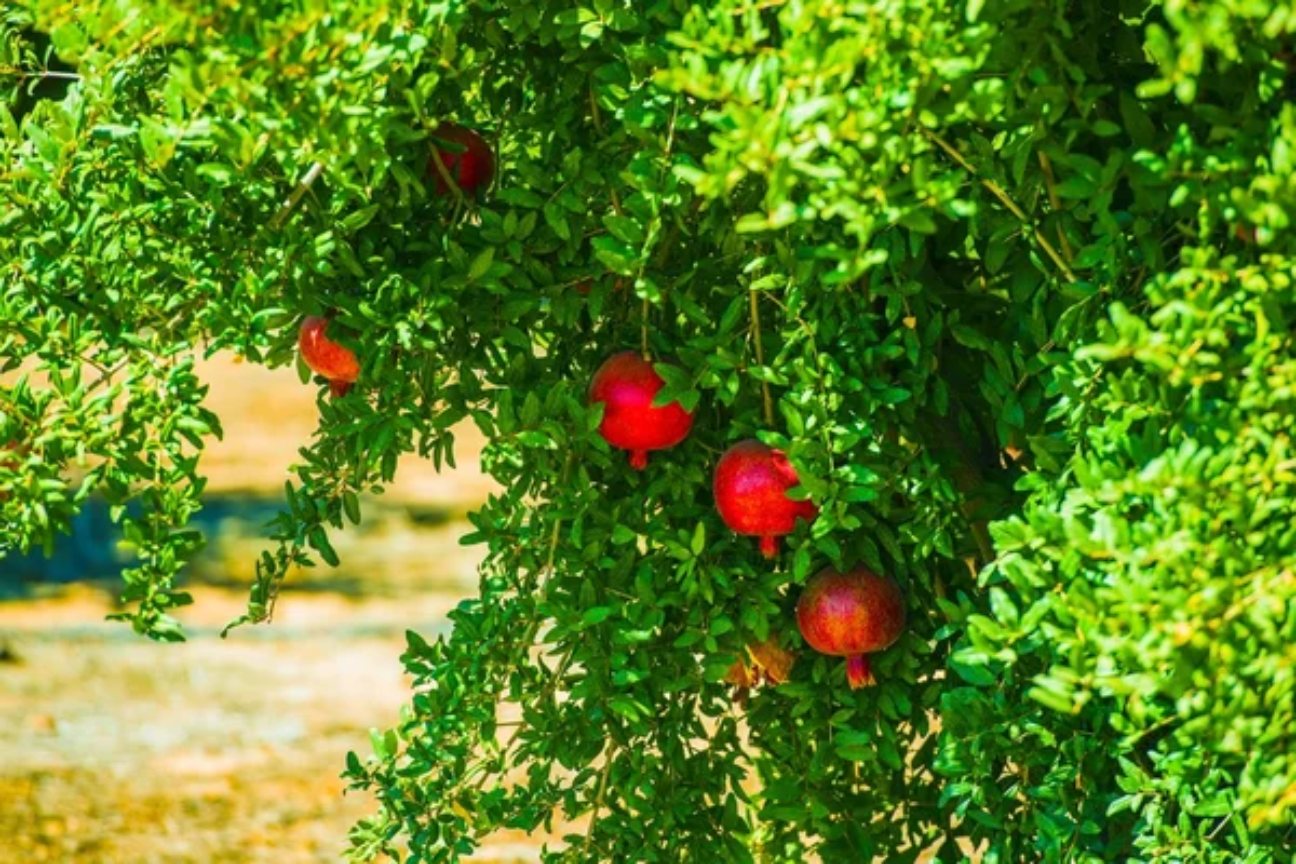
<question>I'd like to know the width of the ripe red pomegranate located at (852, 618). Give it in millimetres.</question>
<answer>86mm.</answer>
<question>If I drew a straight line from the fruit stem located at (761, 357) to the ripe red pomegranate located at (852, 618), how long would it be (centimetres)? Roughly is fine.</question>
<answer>23cm.</answer>
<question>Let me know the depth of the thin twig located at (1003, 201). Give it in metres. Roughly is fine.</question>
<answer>2.05m.</answer>
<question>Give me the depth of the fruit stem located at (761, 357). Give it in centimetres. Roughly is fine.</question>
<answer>216cm.</answer>
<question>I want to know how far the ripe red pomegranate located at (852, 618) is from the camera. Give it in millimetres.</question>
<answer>2190mm.</answer>
